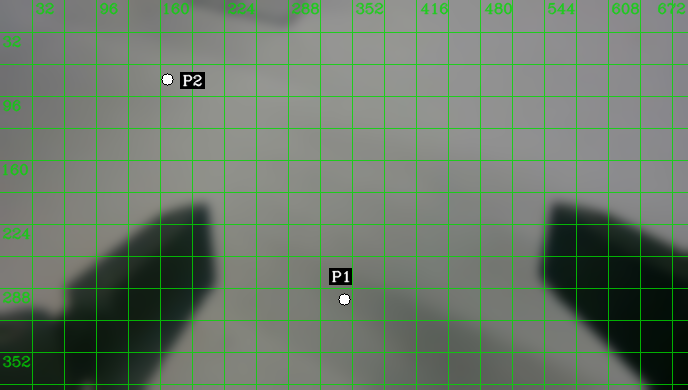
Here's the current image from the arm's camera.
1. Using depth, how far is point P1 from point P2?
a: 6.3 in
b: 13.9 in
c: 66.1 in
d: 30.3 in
a
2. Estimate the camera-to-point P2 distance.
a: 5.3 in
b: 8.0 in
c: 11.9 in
b
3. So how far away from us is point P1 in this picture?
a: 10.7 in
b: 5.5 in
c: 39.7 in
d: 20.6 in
b
